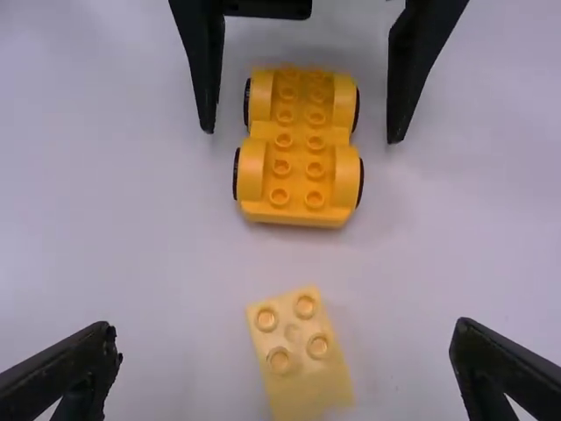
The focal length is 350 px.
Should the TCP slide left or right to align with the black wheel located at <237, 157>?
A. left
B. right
A. left
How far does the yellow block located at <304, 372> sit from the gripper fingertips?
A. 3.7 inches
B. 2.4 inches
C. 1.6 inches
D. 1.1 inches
C. 1.6 inches
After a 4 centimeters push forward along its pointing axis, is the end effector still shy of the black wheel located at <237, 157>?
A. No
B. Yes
B. Yes
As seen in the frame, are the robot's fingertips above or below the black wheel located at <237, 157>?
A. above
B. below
B. below
